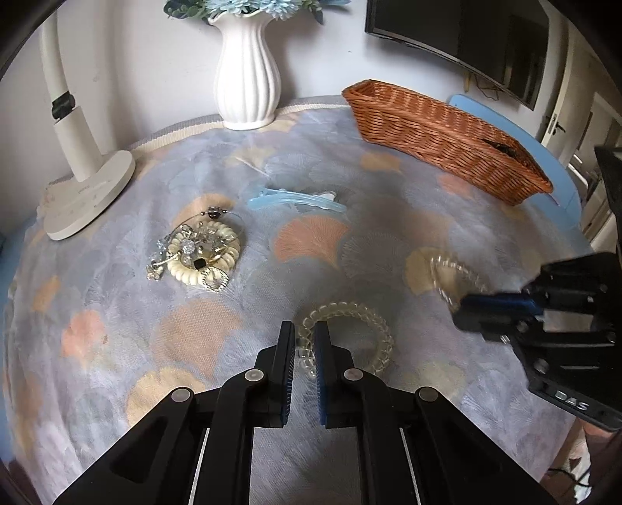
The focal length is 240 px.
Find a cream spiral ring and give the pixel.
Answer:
(198, 253)

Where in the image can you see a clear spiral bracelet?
(366, 324)

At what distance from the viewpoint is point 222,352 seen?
0.120 m

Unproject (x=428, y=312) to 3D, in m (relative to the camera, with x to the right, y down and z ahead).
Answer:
(0.078, 0.030, 0.137)

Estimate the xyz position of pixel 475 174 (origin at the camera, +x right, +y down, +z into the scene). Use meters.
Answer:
(0.205, -0.110, 0.221)

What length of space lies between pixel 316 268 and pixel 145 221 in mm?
157

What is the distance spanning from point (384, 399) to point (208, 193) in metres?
0.206

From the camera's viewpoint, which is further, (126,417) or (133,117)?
(133,117)

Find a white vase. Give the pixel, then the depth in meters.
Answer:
(247, 78), 0.214 meters

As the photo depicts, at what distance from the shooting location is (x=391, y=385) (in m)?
0.111

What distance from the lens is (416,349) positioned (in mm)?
124

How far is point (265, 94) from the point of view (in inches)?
9.40

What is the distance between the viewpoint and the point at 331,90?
1.206ft

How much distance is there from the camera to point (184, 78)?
9.62 inches

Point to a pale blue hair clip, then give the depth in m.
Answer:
[296, 200], 0.185 m

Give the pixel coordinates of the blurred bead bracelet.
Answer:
(447, 268)

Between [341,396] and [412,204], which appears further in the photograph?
[412,204]

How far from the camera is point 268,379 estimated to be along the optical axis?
78 mm

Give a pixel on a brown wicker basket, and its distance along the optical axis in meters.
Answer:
(447, 132), 0.187 meters

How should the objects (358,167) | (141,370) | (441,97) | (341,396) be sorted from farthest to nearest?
1. (441,97)
2. (358,167)
3. (141,370)
4. (341,396)

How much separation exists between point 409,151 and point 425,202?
9.2cm

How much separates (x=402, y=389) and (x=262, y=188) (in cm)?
18.7

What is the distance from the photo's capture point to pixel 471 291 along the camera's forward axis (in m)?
0.147
